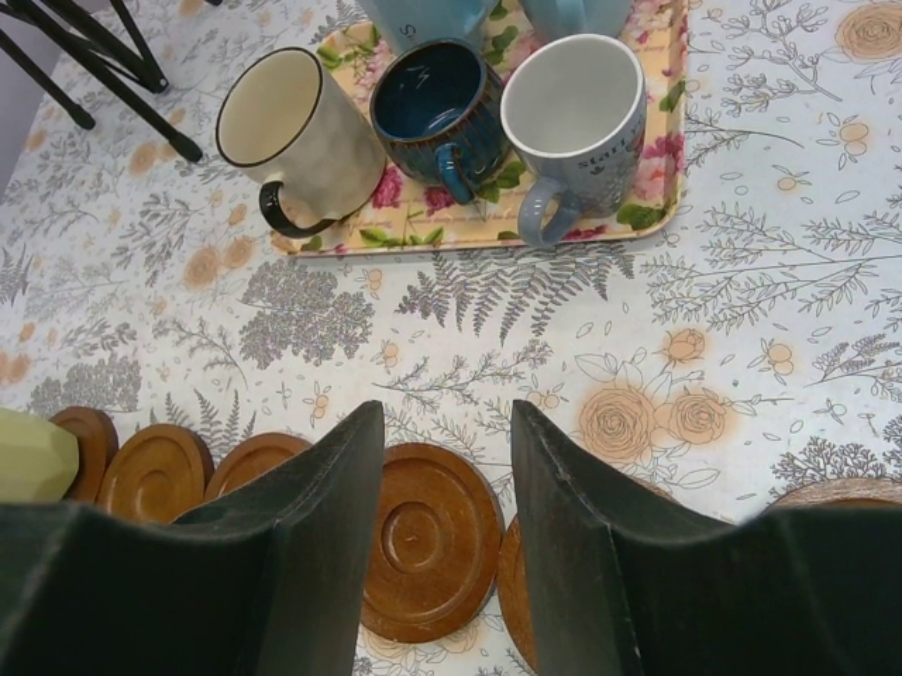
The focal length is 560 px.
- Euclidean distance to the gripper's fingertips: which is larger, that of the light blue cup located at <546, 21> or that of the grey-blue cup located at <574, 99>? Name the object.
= light blue cup
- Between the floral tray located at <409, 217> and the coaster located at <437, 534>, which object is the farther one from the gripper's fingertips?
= floral tray
